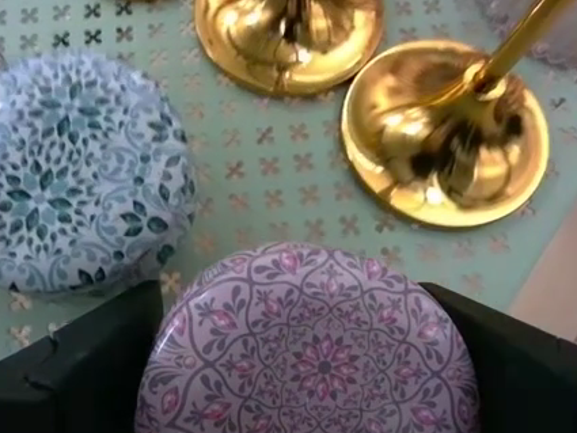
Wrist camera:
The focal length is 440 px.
- Is pixel (296, 417) more remote from the camera than the stand near (259, 179)?
[1] No
[2] Yes
- [1]
- Guess how far pixel (75, 19) is from the lens.
[1] 0.57 meters
[2] 0.24 meters
[3] 0.15 meters
[4] 0.37 meters
- [3]
- Which is farther from the spot the photo was taken from, pixel (212, 121) or pixel (342, 426)?
[1] pixel (212, 121)
[2] pixel (342, 426)
- [1]
- From the camera, how far is pixel (126, 148)?
[1] 0.09 meters
[2] 0.13 meters
- [1]
- So how far away from us is pixel (181, 265) in this picture?
[1] 0.08 meters
[2] 0.13 meters
- [2]
- Please verify whether the lens is less than 0.079 meters from pixel (414, 186).
[1] Yes
[2] No
- [2]
